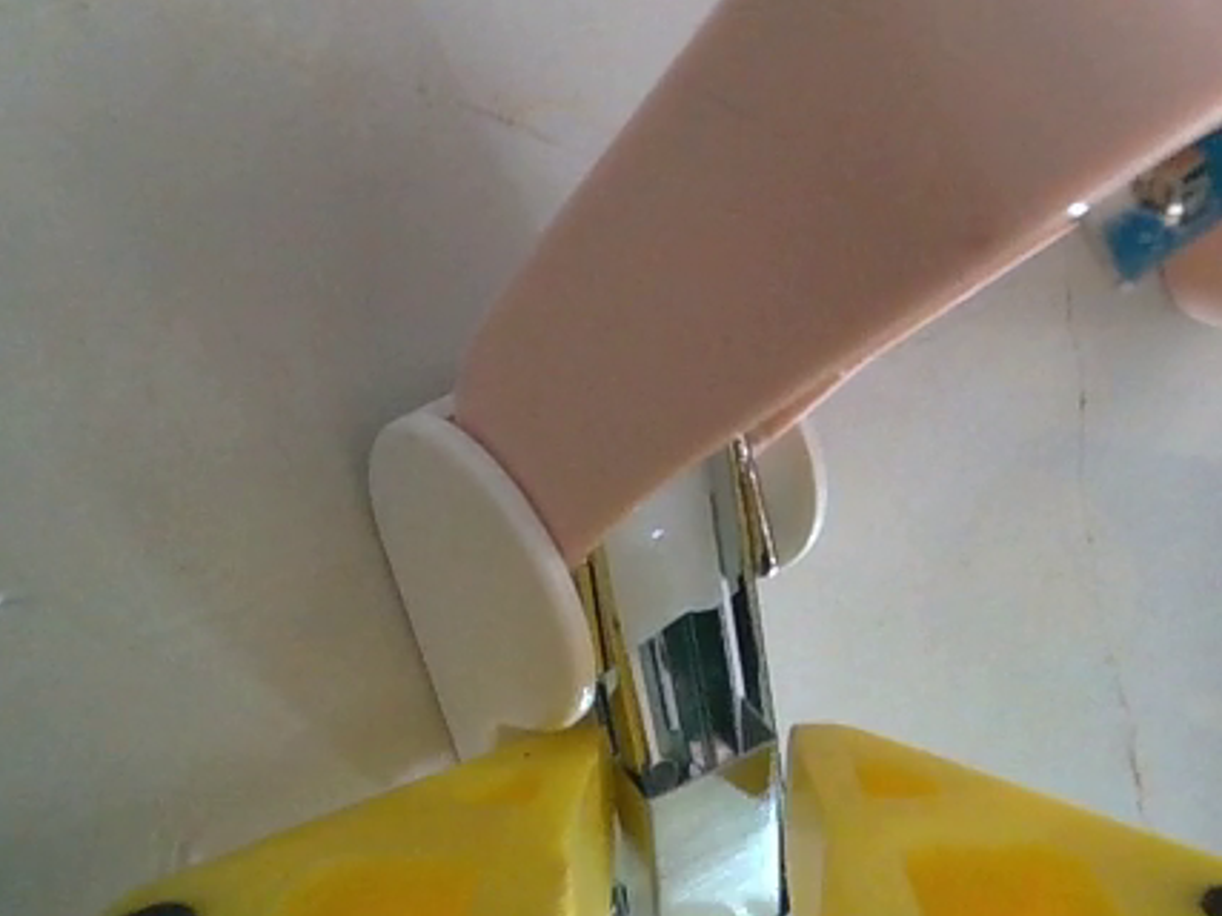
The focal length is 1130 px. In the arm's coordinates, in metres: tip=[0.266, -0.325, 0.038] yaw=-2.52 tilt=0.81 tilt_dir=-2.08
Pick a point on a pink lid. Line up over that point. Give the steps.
Pink lid: pixel (908, 161)
Where the gripper would land: (698, 780)
Gap right in the picture ≈ -0.022 m, after correcting for the viewing angle (in raw pixels, the point is right of the landing spot)
Gap up in the picture ≈ 0.049 m
Picture right, in the arm's axes = (cos(yaw), sin(yaw)) = (cos(-2.52), sin(-2.52)) = (-0.813, -0.582)
Picture up, in the arm's axes = (-sin(yaw), cos(yaw)) = (0.582, -0.813)
Move = gap right × picture right + gap up × picture up = -0.022 × (-0.813, -0.582) + 0.049 × (0.582, -0.813) = (0.046, -0.027) m
Target = tip + move = (0.266, -0.325) + (0.046, -0.027) = (0.312, -0.352) m
Distance to move = √(0.046² + (-0.027)²) = 0.053 m
Lined up already (within 0.02 m)? 0.053 ≥ 0.02, so no
